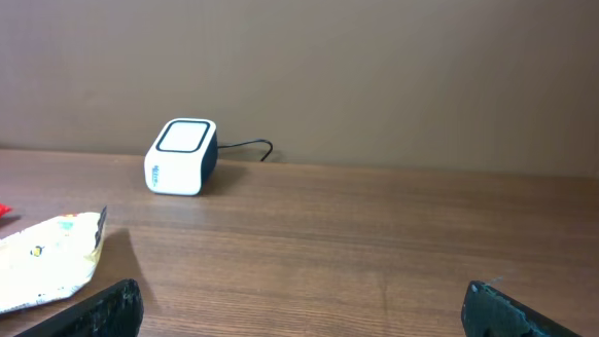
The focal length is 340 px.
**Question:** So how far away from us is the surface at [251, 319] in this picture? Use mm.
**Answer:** 309mm.

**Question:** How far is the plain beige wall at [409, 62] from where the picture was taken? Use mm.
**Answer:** 551mm.

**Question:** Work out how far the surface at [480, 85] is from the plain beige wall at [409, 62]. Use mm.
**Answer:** 127mm.

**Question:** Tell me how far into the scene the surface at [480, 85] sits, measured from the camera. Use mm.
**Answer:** 556mm.

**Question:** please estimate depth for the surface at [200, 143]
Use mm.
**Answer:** 527mm.

